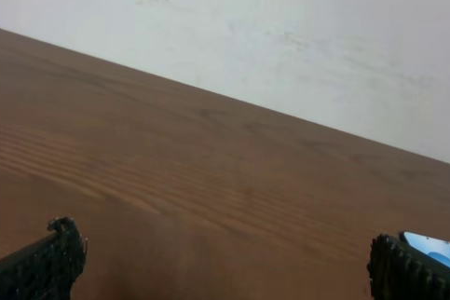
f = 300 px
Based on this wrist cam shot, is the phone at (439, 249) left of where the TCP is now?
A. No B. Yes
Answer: A
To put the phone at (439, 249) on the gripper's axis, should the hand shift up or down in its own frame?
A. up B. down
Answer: B
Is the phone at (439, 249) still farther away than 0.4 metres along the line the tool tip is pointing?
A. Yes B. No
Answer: B
